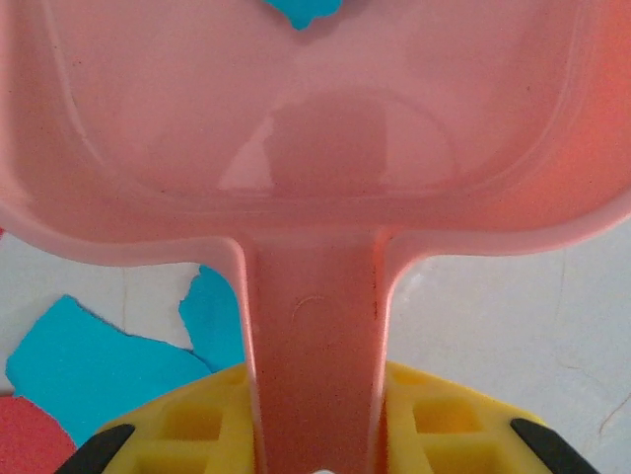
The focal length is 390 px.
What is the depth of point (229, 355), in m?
0.138
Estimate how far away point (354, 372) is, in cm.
6.7
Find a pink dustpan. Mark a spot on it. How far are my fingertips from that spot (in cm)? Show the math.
Where the fingertips would meet: pixel (322, 380), depth ≈ 9.4 cm
Pink dustpan: pixel (362, 143), depth ≈ 9.8 cm
Ahead = object depth - fingertip depth = 9.8 - 9.4 = 0.4 cm
Right of the fingertips ≈ 1.0 cm
Down from the fingertips ≈ -5.8 cm
Total distance = sqrt(ahead^2 + right^2 + down^2) = sqrt(0.4^2 + 1.0^2 + (-5.8)^2) = 5.9 cm
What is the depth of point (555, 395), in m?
0.150
